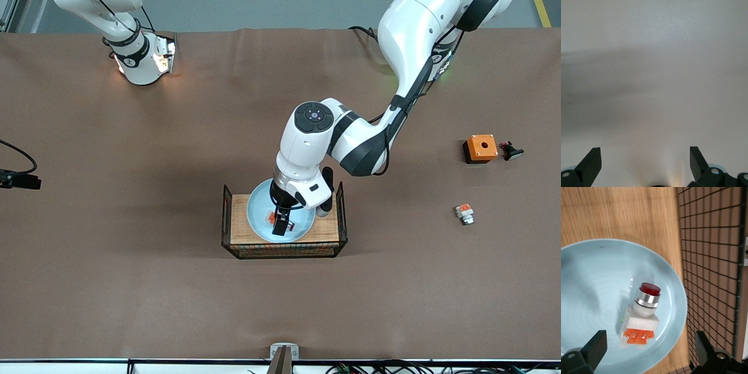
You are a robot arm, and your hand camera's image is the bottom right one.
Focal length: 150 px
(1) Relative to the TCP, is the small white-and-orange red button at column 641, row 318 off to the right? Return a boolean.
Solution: False
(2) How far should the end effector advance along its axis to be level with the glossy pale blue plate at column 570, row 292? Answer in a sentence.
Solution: Along the gripper's pointing direction, the glossy pale blue plate at column 570, row 292 lies ahead of the fingertips by 0.8 centimeters.
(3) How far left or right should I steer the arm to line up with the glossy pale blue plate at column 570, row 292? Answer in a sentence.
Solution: Measured left/right from the fingertips, the glossy pale blue plate at column 570, row 292 sits 9.1 centimeters left.
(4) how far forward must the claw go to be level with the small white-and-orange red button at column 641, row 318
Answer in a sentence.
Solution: The approach-axis offset between the TCP and the small white-and-orange red button at column 641, row 318 is 1.2 centimeters.
